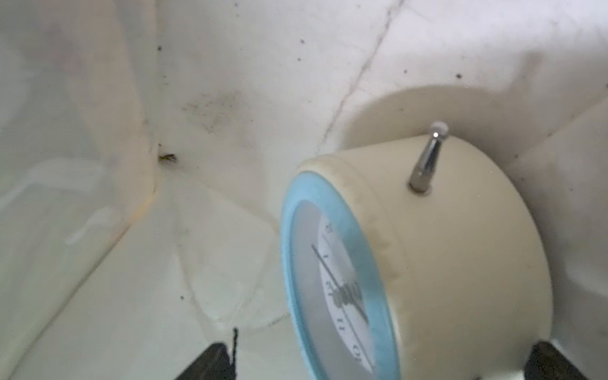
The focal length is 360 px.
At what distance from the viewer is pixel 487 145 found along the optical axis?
0.104 m

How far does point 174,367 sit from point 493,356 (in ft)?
0.810

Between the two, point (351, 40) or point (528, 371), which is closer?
point (528, 371)

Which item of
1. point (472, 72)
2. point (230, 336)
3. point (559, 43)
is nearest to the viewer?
point (559, 43)

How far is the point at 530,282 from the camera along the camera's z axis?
8.5 centimetres

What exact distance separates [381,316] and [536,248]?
0.149ft

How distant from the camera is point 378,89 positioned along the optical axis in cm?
11.9

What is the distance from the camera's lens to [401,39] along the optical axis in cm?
9.8

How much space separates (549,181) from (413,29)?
5.7 cm

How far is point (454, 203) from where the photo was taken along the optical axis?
87 mm

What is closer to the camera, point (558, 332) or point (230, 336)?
point (558, 332)

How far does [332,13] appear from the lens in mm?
106

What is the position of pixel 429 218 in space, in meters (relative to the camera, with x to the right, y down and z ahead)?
(0.031, 0.006, 0.085)

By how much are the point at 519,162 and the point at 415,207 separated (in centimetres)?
4.3

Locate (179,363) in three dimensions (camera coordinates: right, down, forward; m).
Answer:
(-0.081, 0.110, 0.282)

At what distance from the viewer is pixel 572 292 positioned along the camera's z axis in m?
0.094

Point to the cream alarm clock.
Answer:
(455,289)

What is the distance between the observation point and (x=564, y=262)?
0.094 metres
